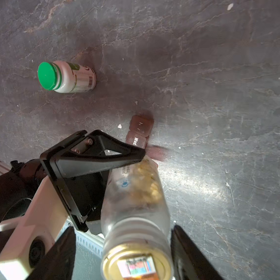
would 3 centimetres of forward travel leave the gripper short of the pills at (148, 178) Yes
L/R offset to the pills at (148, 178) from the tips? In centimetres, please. Right: 2.4 centimetres
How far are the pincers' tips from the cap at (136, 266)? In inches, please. 0.6 inches
